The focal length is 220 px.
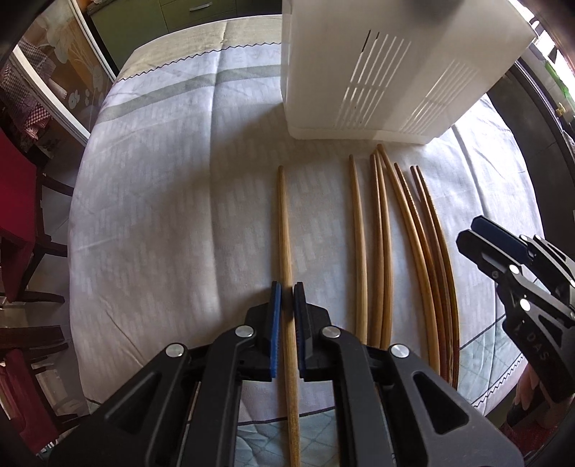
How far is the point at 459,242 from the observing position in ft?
0.385

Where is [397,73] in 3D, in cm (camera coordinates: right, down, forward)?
(5.9, -8.6, 8.2)

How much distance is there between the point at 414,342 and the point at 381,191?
0.112 m

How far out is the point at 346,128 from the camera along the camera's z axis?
0.137 metres

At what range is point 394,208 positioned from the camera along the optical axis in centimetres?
14.4

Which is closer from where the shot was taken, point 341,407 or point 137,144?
point 341,407

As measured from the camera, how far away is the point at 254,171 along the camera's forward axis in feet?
0.473

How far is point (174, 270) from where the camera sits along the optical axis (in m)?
0.128

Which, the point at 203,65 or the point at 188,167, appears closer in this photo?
the point at 188,167

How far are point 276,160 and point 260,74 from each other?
0.336ft

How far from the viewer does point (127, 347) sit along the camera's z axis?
11.3cm

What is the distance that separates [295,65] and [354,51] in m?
0.030

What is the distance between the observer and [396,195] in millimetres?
145

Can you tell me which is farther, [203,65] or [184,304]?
[203,65]

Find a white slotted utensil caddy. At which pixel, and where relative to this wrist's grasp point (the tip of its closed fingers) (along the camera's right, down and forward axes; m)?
(377, 65), offset (0.046, -0.120, -0.052)

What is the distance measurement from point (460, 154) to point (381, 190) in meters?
0.124

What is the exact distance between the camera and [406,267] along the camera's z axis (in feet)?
0.445

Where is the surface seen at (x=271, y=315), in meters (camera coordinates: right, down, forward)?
(-0.006, 0.034, 0.089)
